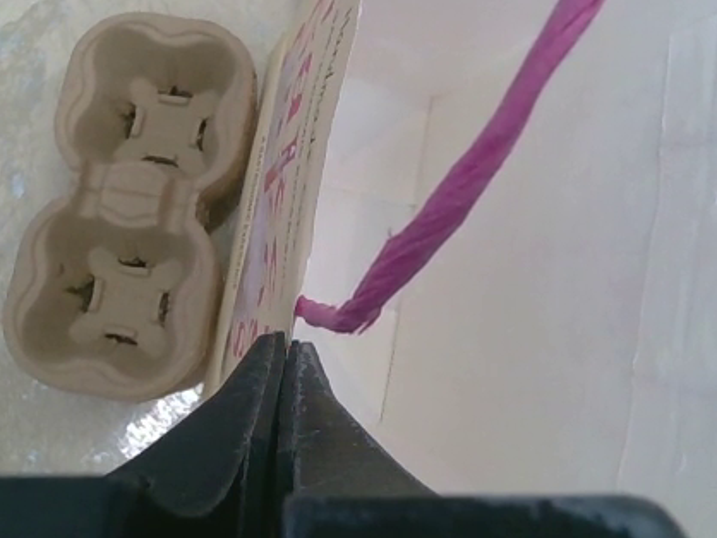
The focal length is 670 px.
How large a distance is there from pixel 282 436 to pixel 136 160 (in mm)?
339

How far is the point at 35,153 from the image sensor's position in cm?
42.0

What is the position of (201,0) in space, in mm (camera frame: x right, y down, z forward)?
(-108, -184, 446)

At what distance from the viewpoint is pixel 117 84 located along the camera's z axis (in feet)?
1.262

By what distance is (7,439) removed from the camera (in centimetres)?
39.6

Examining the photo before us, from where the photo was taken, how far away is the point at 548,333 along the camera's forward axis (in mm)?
283

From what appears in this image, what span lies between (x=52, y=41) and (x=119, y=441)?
10.48 inches

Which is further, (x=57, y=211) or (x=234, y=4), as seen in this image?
(x=234, y=4)

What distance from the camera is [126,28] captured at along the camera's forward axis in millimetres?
366

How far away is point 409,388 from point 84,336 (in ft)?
0.606

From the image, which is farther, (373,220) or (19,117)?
(19,117)

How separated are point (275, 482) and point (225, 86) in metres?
0.342

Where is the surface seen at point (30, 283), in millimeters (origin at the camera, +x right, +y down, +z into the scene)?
(-172, 8, 340)

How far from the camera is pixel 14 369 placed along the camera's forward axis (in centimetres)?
40.1

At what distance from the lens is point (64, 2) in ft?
1.431

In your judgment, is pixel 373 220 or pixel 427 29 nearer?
pixel 427 29

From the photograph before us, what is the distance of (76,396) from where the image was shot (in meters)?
0.403

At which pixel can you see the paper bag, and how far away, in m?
(587, 257), 0.270 m
